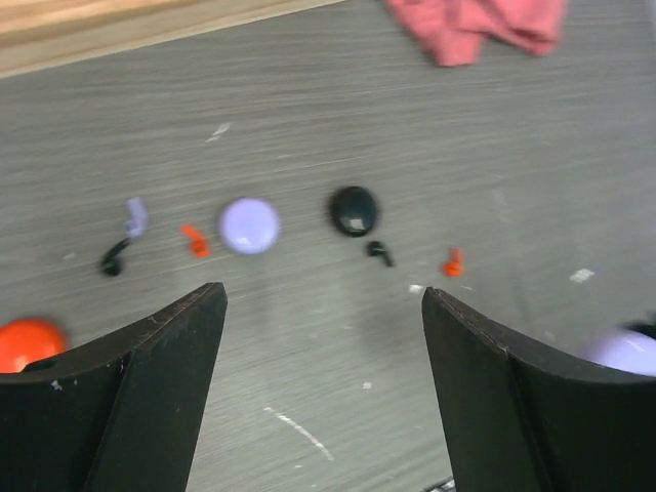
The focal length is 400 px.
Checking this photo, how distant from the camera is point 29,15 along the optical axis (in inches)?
10.76

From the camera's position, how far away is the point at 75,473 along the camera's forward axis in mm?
66

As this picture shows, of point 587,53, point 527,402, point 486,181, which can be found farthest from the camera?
point 587,53

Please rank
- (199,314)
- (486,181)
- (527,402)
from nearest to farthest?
(527,402)
(199,314)
(486,181)

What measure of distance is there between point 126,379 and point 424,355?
0.362 metres

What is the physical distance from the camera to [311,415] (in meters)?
0.357

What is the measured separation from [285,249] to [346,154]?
11.5cm

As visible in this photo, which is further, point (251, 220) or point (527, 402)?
point (251, 220)

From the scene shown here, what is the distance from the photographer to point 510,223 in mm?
458

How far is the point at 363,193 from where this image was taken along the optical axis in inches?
14.89

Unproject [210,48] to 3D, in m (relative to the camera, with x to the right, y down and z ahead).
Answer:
(-0.107, -0.182, 0.365)

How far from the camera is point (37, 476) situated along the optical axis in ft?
0.191

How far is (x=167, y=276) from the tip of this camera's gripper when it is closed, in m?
0.224

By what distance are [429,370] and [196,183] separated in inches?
11.24

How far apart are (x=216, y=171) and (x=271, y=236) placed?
3.00 inches

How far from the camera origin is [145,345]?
0.285 feet

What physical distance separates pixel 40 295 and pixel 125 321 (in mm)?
63

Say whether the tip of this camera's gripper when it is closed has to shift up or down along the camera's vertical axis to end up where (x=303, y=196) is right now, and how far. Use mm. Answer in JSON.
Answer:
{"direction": "up", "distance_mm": 65}

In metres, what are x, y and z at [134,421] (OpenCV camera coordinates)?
(-0.039, 0.035, 0.080)

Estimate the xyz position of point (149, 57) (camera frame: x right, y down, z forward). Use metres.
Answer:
(-0.155, -0.165, 0.345)

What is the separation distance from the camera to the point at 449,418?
0.382 ft

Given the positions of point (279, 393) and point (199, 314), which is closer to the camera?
point (199, 314)

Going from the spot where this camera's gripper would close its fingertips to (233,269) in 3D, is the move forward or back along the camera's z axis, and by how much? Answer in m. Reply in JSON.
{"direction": "forward", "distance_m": 0.200}

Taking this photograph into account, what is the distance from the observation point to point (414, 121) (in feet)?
1.411

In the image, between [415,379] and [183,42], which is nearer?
[183,42]

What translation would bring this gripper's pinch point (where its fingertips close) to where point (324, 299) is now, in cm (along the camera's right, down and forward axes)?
(-0.1, 3.1, 22.4)

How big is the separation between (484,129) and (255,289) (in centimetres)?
31.8
